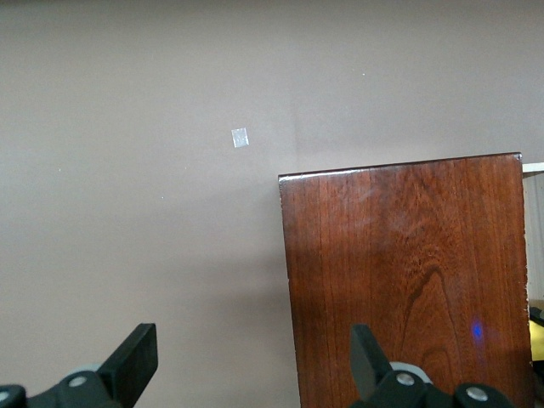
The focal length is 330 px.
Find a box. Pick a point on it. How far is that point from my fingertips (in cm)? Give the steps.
Where the fingertips would meet: pixel (253, 332), depth ≈ 16.4 cm
Box: pixel (408, 280), depth ≈ 35.0 cm
Forward = object depth − fingertip depth = 35.0 − 16.4 = 18.6 cm
Right of the fingertips ≈ 15.3 cm
Down from the fingertips ≈ 1.6 cm
Total distance = √(forward² + right² + down²) = √(18.6² + 15.3² + 1.6²) = 24.1 cm
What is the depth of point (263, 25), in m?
0.534
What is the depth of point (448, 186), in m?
0.344
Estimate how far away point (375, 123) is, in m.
0.543
